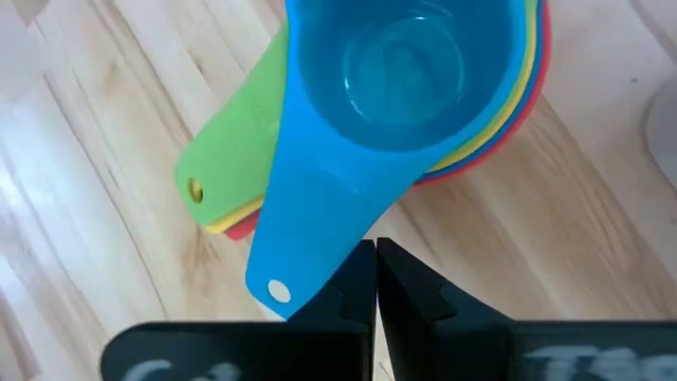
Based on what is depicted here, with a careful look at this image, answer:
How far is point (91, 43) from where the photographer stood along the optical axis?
206 mm

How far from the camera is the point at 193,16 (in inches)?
7.36

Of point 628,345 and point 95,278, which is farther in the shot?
point 95,278

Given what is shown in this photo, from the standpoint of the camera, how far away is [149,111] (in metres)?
0.199

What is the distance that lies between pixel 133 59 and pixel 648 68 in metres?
0.254

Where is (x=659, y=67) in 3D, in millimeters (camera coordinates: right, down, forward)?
(126, -50, 134)

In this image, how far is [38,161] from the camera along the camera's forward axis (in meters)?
0.224

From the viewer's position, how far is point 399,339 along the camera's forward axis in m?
0.077

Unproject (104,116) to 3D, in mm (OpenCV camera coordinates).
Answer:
(-145, -47, 208)

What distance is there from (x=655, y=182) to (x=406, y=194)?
0.327 feet

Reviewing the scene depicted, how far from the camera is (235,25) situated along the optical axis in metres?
0.181

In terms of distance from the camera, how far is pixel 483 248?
156 millimetres

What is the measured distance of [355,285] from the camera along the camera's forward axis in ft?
0.237

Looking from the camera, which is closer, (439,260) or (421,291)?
(421,291)

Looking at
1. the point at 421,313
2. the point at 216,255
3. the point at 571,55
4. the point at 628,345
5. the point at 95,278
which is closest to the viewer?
the point at 628,345

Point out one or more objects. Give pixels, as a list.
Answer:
- light blue handle (307,243)

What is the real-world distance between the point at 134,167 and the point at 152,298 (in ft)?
0.263

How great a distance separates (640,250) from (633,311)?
0.026 m
